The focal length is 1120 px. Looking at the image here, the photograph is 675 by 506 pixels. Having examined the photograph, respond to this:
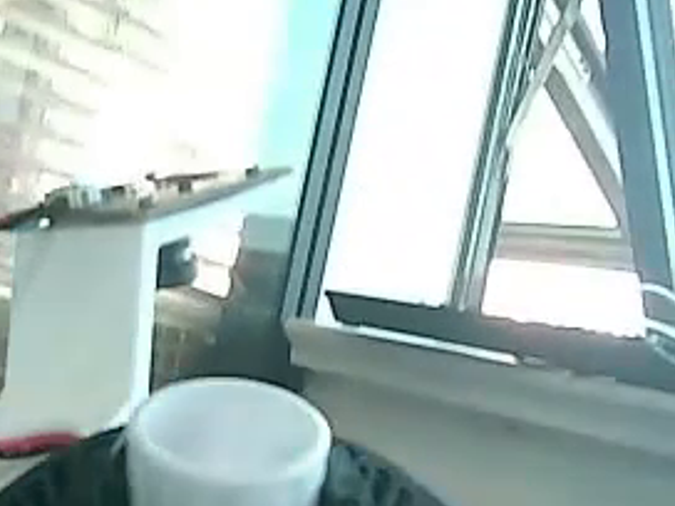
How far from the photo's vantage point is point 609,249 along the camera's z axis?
4.332 ft

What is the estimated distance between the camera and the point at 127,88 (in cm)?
75.9

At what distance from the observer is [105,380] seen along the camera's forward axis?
18.4 cm

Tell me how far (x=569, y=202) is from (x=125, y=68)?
724mm

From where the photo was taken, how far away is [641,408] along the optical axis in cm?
56.3

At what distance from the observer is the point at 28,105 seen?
0.71 m

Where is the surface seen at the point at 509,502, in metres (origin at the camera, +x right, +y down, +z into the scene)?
(0.099, 0.144, 0.651)

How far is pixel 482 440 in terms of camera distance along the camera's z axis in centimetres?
67.3

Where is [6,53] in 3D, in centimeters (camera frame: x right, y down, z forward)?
(-21.1, -12.7, 70.3)

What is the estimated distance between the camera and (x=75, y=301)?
0.19 meters

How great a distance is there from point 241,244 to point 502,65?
287 mm

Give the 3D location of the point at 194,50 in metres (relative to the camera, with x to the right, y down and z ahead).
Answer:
(-0.101, -0.144, 0.788)

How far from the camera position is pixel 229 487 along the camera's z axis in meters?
0.11

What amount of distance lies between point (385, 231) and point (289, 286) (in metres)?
0.10

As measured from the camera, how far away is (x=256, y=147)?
828mm

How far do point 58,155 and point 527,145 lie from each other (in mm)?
426

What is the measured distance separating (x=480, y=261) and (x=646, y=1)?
277 millimetres
